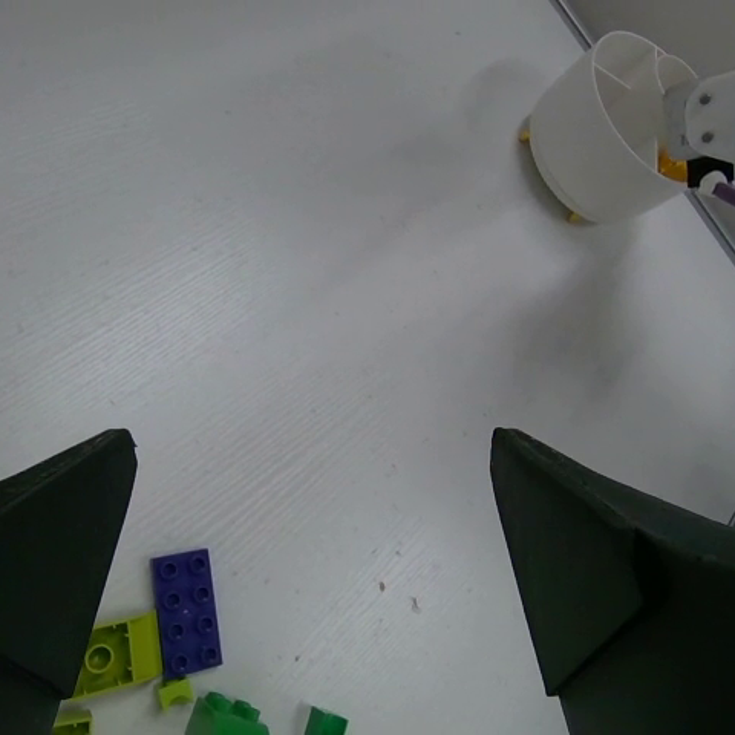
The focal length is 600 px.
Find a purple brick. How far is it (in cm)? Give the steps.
Location: (187, 614)
Opposite edges: (178, 553), (194, 673)
Size in pixels = sqrt((194 - 178)^2 + (673 - 553)^2) = 121 px
Physical size ≈ 6.3 cm
Depth = focal length * physical size / size in pixels = 600 * 6.3 / 121 = 31.2 cm
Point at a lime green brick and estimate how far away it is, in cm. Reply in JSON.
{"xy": [117, 660], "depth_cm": 29.7}
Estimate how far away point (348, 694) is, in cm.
36.0
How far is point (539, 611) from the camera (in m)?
0.12
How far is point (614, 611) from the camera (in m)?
0.09
